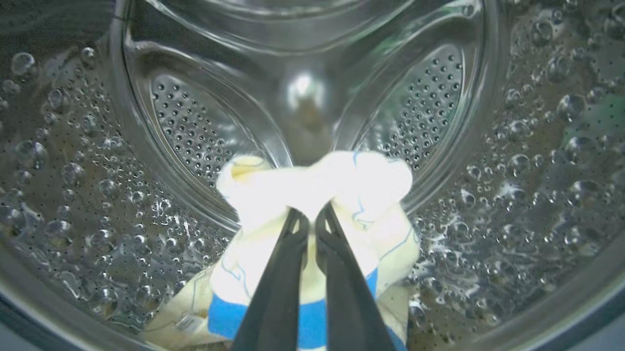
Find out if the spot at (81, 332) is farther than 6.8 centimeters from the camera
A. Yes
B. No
A. Yes
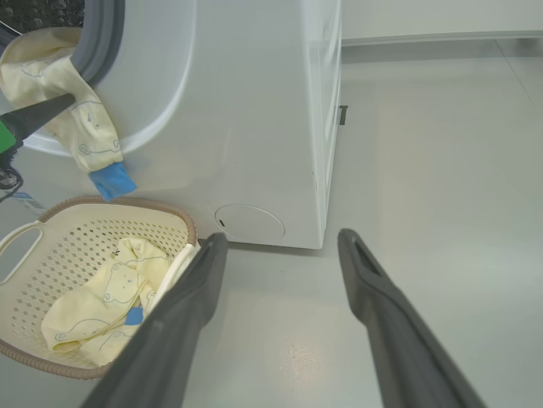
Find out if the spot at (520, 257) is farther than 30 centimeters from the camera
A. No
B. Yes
B. Yes
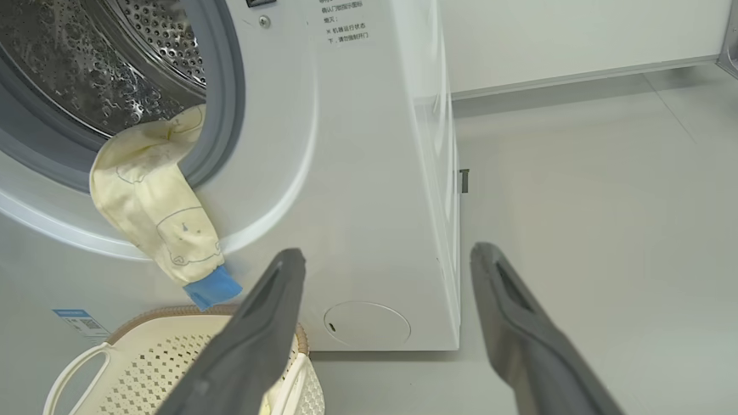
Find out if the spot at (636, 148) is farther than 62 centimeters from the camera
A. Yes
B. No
A. Yes
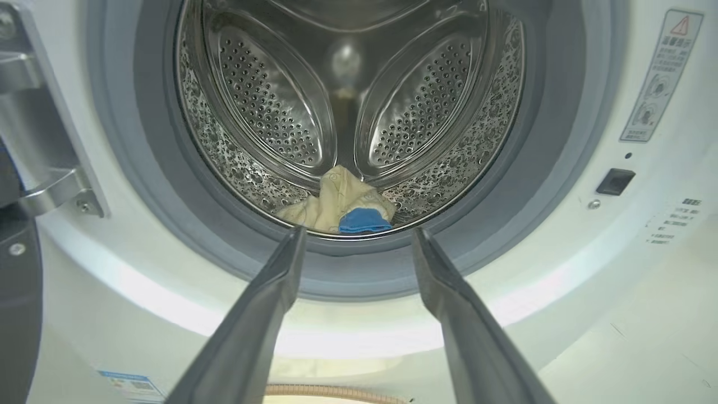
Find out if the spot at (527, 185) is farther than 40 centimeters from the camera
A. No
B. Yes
A. No
